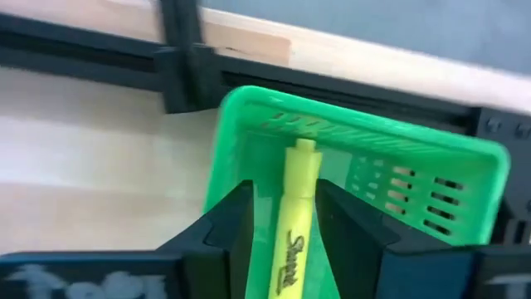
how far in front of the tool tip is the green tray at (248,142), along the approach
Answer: Approximately 0.034 m
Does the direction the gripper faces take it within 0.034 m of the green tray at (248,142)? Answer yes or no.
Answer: Yes
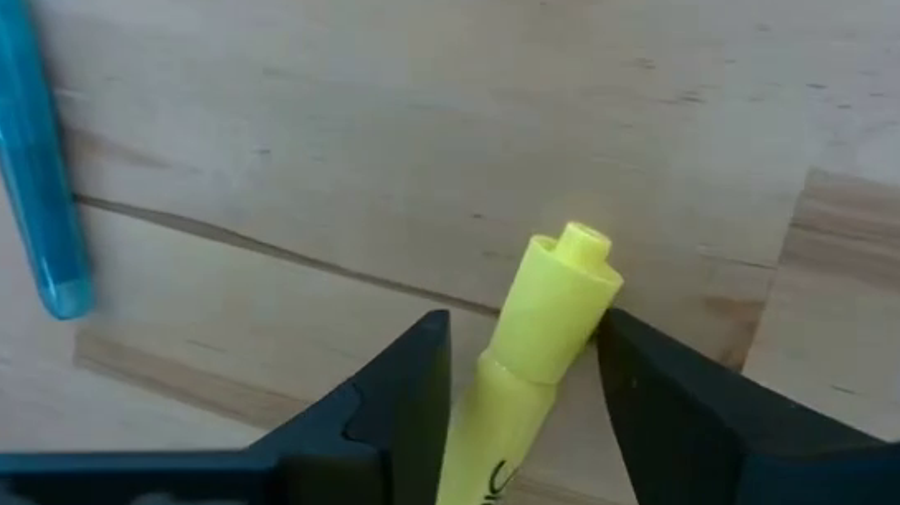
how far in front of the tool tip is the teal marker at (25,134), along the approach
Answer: Approximately 0.026 m
